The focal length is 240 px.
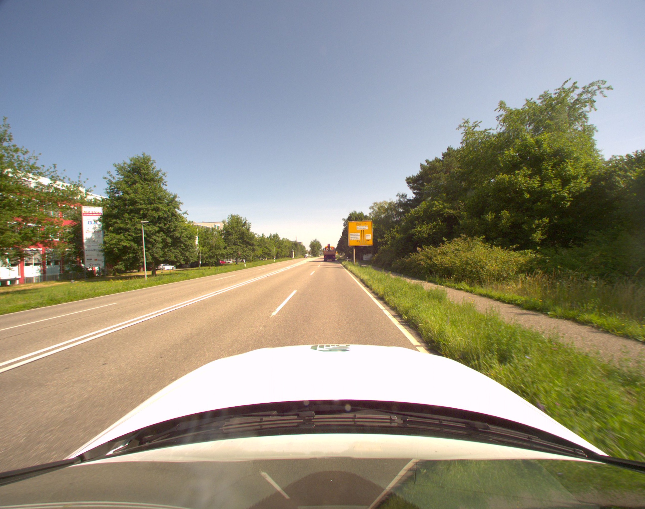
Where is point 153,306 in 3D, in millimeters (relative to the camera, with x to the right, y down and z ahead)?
(-5587, 1687, 7752)

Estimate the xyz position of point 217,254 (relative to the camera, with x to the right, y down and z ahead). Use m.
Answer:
(-19.77, 0.30, 43.45)

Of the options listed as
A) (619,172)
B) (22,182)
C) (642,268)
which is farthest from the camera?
(22,182)

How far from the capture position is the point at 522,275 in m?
9.43

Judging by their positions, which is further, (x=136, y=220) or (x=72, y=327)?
(x=136, y=220)

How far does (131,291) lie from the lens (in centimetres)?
1320

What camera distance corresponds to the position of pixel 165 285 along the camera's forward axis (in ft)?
50.7

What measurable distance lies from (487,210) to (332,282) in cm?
1178

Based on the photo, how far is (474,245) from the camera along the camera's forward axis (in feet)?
46.9

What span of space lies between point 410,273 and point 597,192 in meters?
10.7

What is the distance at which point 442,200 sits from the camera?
70.5 feet

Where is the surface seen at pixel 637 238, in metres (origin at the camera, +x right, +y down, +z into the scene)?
(12.75, -0.57, 9.90)

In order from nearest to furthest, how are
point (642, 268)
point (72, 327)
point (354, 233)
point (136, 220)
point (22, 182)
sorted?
point (72, 327) < point (642, 268) < point (22, 182) < point (136, 220) < point (354, 233)

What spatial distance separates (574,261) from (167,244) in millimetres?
38531

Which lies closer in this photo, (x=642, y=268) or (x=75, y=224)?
(x=642, y=268)

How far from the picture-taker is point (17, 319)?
23.6ft

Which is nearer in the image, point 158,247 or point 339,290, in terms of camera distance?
point 339,290

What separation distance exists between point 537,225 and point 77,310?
21063 millimetres

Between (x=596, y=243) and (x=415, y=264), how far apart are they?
8.09 meters

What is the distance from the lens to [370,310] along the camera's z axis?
6.38 m

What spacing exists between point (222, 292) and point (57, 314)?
4717 millimetres

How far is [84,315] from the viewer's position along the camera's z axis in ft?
23.1

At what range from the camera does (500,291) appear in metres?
7.99
